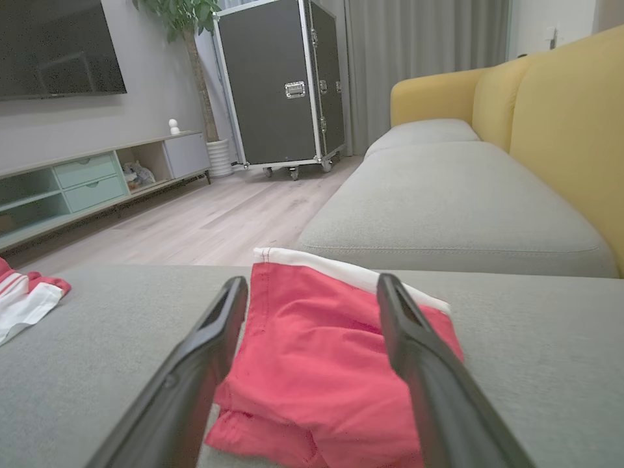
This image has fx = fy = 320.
Q: pixel (301, 65) further from lens than pixel (434, 41)
Format: JSON
A: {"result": false}
Q: Of the two, pixel (292, 36) and pixel (84, 405), which is closest to the camera? Format: JSON
A: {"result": "pixel (84, 405)"}
Q: For this image, determine the depth of pixel (603, 383). Report lengths in cm. Format: JSON
A: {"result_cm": 21}
Q: Quick one: pixel (377, 79) or pixel (78, 397), which is farther out from the camera? Format: JSON
A: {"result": "pixel (377, 79)"}
Q: how far is pixel (292, 36) from pixel (78, 397) in real life
Report lengths in cm. Format: JSON
A: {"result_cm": 262}
